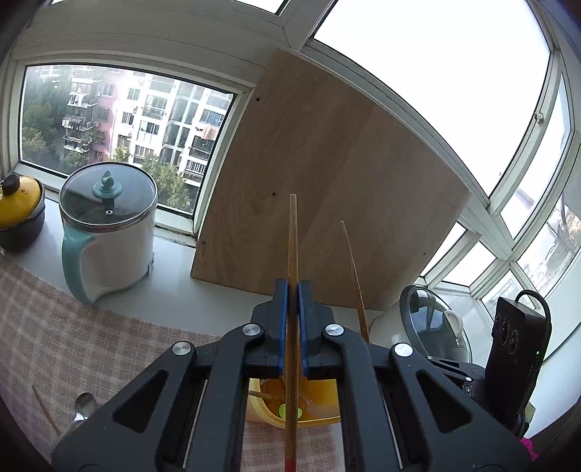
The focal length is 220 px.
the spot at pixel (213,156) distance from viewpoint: 37.7 cm
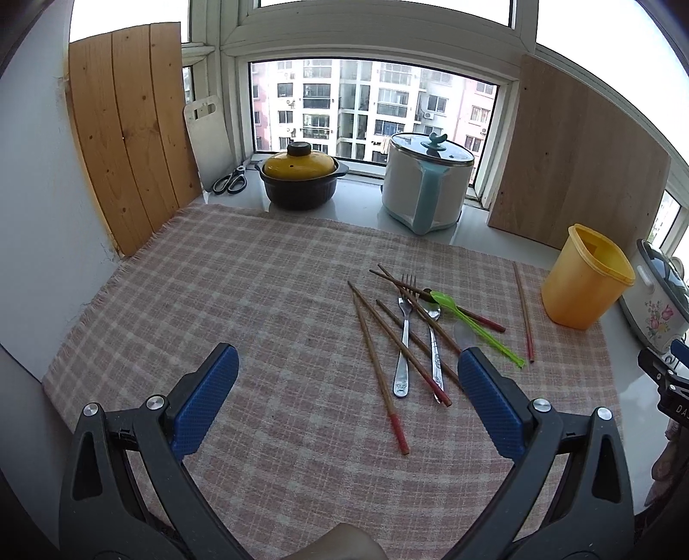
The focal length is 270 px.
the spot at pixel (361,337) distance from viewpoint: 32.2 cm
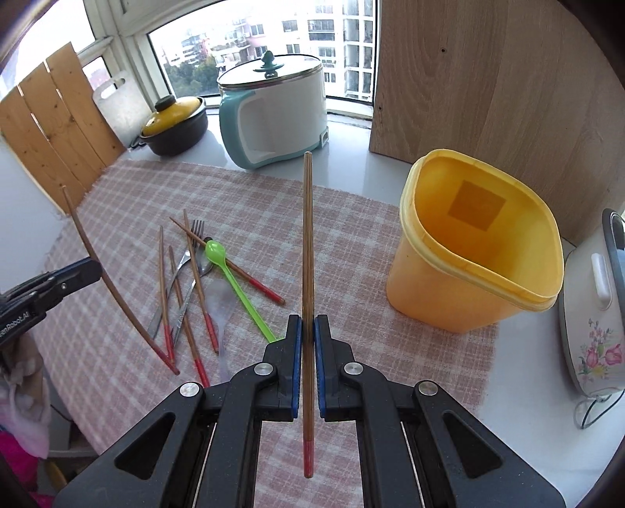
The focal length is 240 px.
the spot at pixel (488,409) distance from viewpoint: 17.3 cm
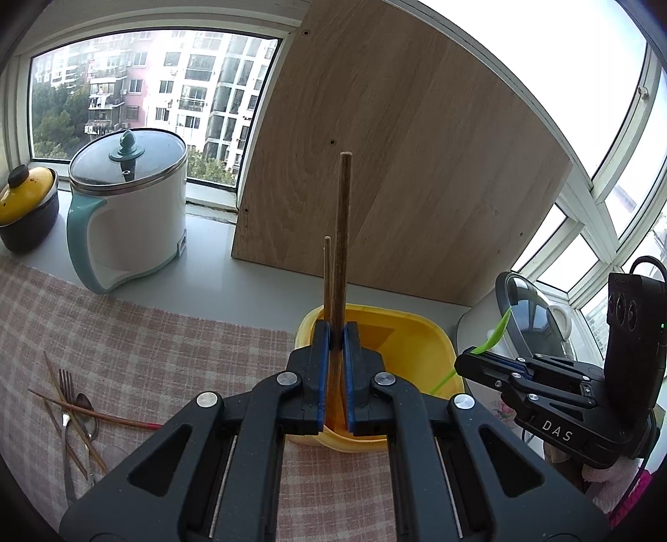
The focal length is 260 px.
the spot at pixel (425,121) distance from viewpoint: 28.0 cm
